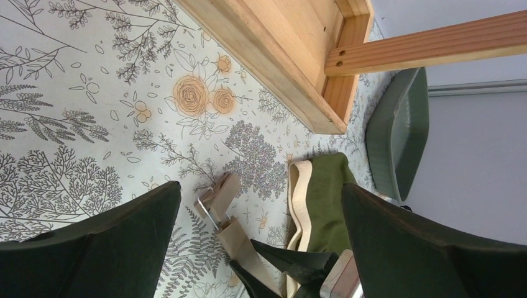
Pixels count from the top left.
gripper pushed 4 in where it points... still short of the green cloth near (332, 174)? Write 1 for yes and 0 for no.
1
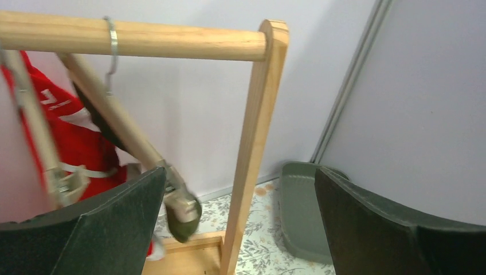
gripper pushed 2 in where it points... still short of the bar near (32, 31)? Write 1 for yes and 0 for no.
1
